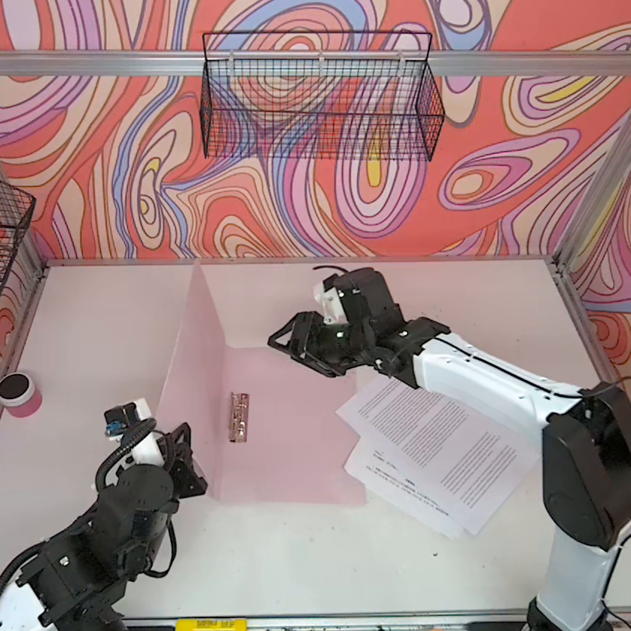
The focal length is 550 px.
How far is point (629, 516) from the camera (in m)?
0.501
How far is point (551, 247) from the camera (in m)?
1.271
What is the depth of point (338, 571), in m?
0.822
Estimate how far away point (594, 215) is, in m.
1.175
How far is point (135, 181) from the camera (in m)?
1.128
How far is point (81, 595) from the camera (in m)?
0.529
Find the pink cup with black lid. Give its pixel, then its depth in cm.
(16, 391), 95.0 cm
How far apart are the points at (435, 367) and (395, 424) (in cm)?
37.9
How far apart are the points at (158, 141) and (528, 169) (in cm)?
74.3
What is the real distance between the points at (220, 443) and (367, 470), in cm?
25.5
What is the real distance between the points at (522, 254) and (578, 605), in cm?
86.6
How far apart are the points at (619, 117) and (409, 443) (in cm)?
72.5
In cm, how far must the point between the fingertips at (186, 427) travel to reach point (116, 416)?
14.4
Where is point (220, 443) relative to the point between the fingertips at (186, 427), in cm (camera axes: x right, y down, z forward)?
2.8, 6.7, 18.8
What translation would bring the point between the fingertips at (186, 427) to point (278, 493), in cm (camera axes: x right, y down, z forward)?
12.8, 13.2, 12.3
